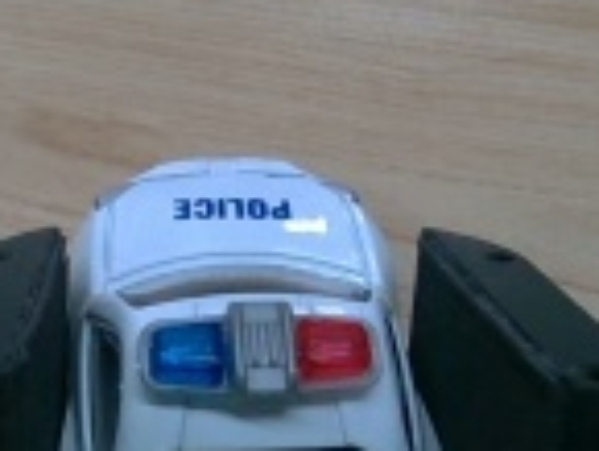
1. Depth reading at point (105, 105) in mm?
140 mm.
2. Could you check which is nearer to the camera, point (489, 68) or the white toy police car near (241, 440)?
The white toy police car near (241, 440).
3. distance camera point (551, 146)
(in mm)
146 mm.
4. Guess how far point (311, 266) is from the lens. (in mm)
88 mm.
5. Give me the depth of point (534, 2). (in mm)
162 mm.
